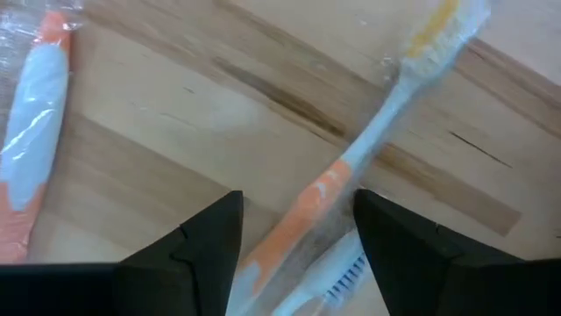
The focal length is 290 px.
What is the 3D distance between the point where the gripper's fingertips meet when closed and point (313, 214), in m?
0.004

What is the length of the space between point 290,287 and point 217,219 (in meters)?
0.05

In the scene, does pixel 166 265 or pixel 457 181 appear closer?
pixel 166 265

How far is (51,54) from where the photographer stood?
94mm

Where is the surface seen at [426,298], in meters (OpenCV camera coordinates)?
(0.034, 0.032, 0.066)

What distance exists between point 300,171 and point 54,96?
0.09 metres

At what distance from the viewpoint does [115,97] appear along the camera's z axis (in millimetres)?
99

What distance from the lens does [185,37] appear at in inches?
3.71

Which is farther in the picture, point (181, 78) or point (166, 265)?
point (181, 78)

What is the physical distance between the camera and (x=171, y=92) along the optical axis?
0.10 meters

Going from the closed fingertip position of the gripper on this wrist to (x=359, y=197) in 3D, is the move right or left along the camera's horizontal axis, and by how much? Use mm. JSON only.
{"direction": "right", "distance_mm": 18}

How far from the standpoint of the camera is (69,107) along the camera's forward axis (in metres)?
0.10

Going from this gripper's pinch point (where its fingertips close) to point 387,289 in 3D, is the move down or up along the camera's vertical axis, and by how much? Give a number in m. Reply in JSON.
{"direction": "down", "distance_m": 0.020}

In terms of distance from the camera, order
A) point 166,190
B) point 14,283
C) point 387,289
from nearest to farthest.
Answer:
point 14,283, point 387,289, point 166,190

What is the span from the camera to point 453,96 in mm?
96

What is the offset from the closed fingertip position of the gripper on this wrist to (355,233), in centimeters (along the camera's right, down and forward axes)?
(1.9, 1.0, 0.0)

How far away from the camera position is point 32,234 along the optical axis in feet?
0.37

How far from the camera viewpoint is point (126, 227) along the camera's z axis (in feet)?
0.36

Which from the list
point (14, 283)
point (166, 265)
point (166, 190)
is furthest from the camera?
point (166, 190)

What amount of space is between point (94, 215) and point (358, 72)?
4.40 inches

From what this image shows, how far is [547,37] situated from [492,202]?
5.7 cm

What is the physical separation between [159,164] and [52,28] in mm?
56

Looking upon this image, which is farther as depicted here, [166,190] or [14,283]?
[166,190]

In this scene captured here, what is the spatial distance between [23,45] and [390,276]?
0.14m

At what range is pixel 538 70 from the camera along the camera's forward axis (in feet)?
0.31

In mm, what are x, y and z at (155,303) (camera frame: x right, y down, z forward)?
(-19, 23, 45)

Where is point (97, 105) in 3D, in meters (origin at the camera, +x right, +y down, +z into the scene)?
(-0.064, -0.018, 0.100)
